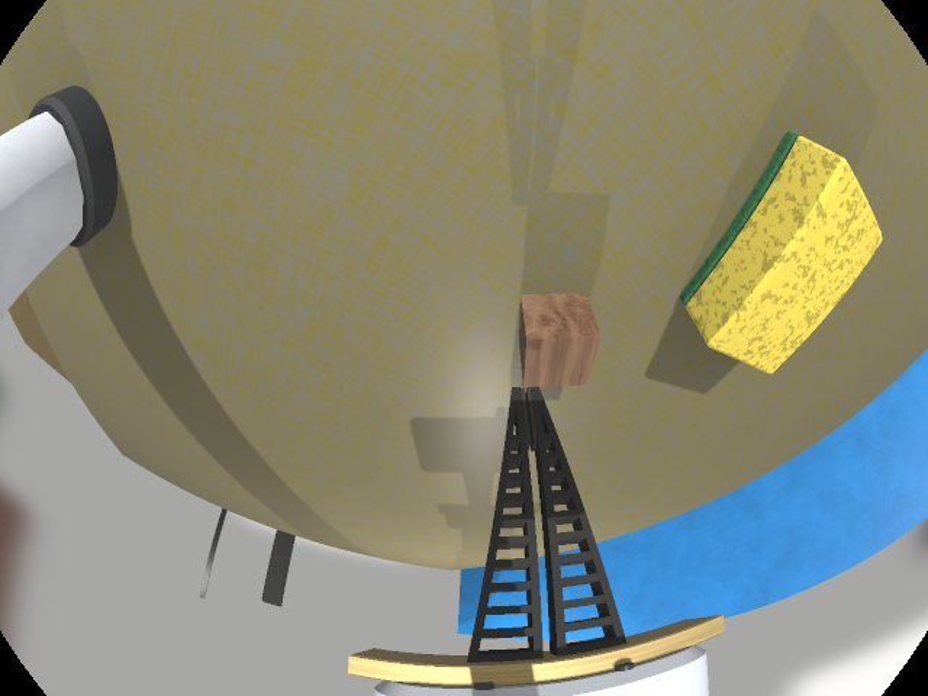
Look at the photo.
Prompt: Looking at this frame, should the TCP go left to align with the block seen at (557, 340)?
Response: No

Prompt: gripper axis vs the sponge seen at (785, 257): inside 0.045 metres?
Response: No

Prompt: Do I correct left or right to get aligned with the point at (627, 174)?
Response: right

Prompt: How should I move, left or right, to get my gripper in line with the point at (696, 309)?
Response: right

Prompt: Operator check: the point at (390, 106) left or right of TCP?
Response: left

